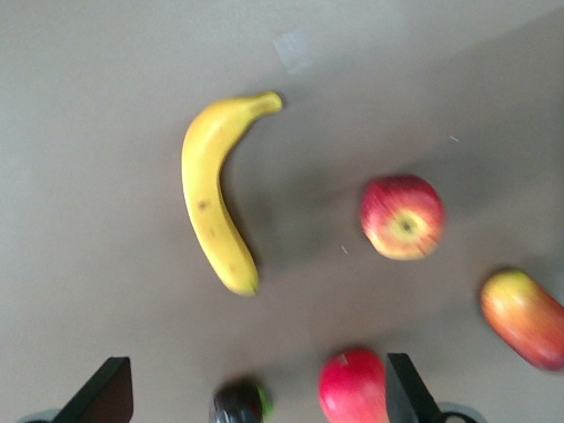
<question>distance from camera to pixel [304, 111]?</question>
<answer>Approximately 37.4 cm.</answer>
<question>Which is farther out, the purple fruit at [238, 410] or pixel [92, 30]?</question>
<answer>The purple fruit at [238, 410].</answer>
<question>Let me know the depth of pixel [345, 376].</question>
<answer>Approximately 42.1 cm.</answer>
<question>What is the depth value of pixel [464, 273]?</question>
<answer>Approximately 42.7 cm.</answer>
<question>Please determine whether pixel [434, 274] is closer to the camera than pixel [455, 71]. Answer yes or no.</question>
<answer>No.</answer>
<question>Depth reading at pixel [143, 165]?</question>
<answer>Approximately 39.8 cm.</answer>
